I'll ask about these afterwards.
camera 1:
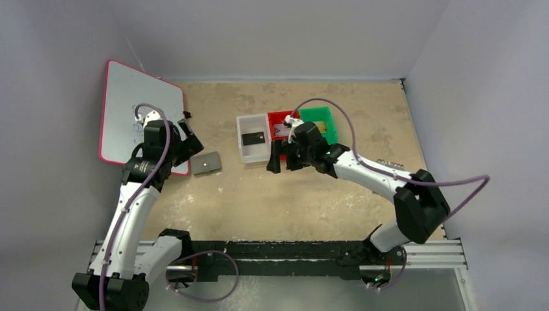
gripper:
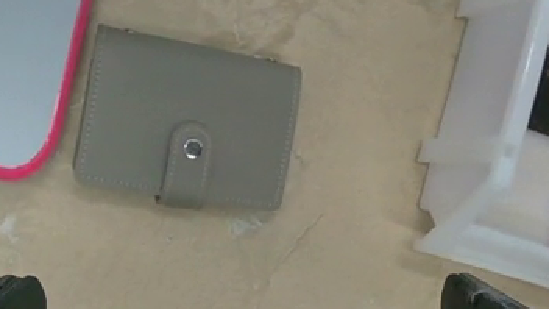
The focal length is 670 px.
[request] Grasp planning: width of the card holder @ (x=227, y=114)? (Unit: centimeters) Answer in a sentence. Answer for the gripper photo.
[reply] That'd be about 10.5 cm.
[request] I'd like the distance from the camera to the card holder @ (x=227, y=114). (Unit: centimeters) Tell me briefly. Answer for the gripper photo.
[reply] Roughly 33.4 cm from the viewpoint.
